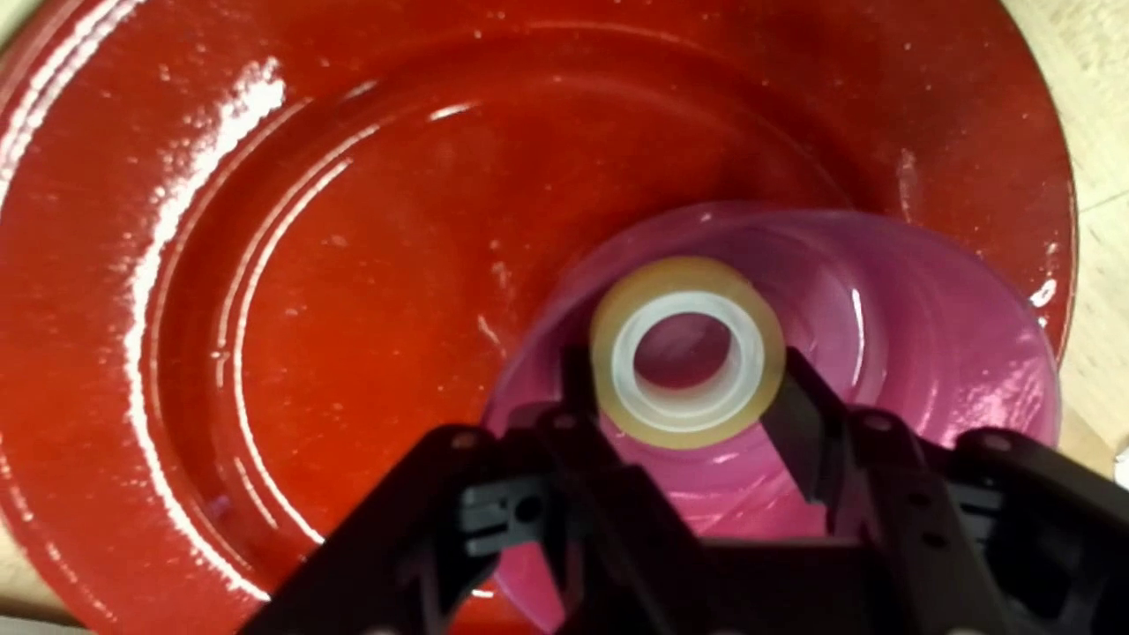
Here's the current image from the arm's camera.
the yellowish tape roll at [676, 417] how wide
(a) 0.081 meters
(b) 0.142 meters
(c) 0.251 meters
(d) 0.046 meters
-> (d) 0.046 meters
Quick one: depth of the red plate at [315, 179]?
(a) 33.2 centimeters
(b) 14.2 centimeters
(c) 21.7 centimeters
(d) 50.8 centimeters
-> (b) 14.2 centimeters
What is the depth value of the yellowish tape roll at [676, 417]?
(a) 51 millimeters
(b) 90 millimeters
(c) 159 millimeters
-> (c) 159 millimeters
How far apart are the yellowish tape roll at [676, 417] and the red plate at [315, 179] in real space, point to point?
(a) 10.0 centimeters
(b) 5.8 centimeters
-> (a) 10.0 centimeters
